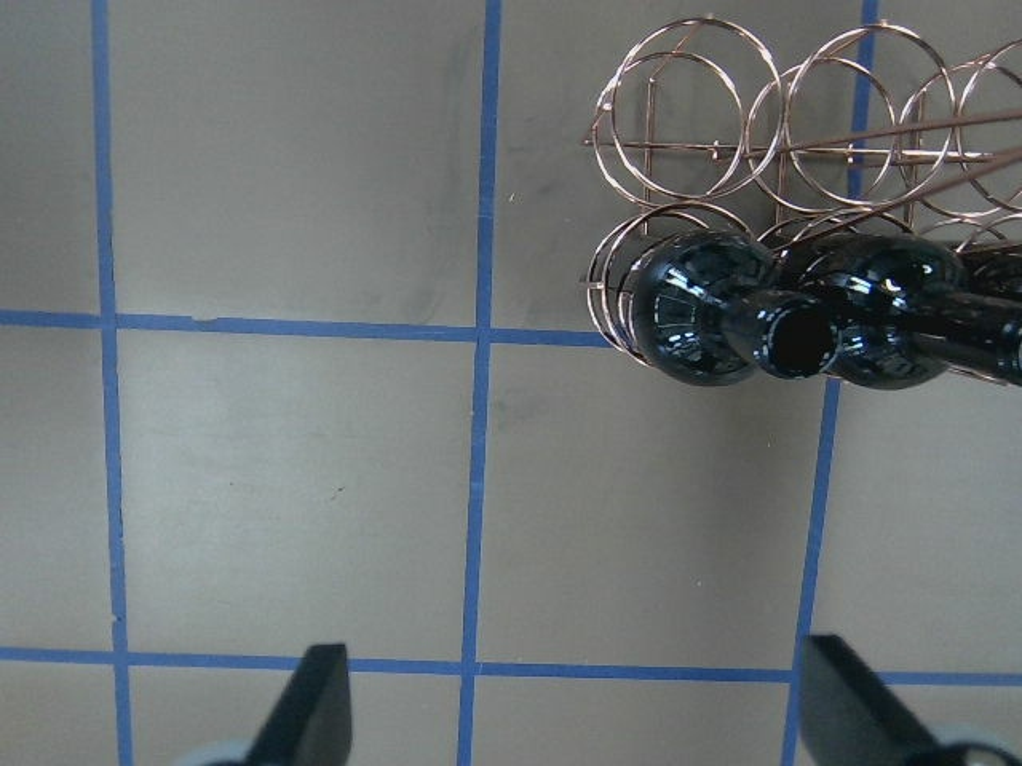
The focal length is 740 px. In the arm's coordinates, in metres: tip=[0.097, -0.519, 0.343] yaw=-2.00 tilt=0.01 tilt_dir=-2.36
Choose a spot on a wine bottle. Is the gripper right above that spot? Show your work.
Wine bottle: at (708, 311)
Going straight down, the gripper lands at: (528, 420)
Offset right in the picture ≈ 0.070 m
Offset up in the picture ≈ 0.073 m
Picture right, in the arm's axes = (cos(yaw), sin(yaw)) = (cos(-2.00), sin(-2.00)) = (-0.416, -0.909)
Picture up, in the arm's axes = (-sin(yaw), cos(yaw)) = (0.909, -0.416)
Move = offset right × picture right + offset up × picture up = 0.070 × (-0.416, -0.909) + 0.073 × (0.909, -0.416) = (0.037, -0.094) m
Goal = tip + move = (0.097, -0.519) + (0.037, -0.094) = (0.134, -0.613) m
Length of the move = √(0.037² + (-0.094)²) = 0.101 m
Lined up (within 0.02 m)? 0.101 ≥ 0.02, so no
